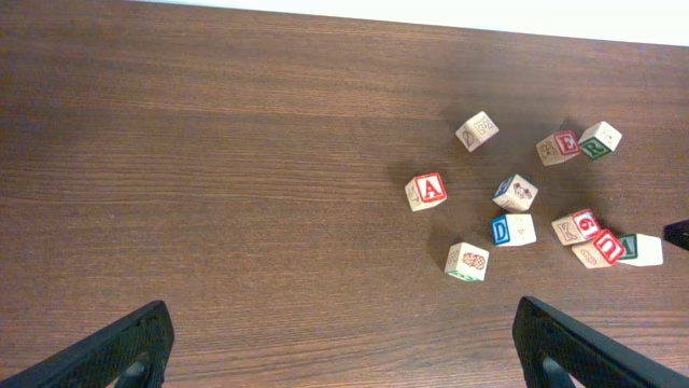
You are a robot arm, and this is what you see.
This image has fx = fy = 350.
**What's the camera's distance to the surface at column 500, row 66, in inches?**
~18.9 in

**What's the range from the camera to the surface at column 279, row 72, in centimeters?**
~42.1 cm

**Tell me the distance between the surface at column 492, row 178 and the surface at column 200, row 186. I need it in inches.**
~13.2 in

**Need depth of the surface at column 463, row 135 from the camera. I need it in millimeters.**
~421 mm

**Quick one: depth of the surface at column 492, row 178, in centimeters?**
~42.4 cm

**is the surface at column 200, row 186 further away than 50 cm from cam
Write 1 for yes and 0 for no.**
0

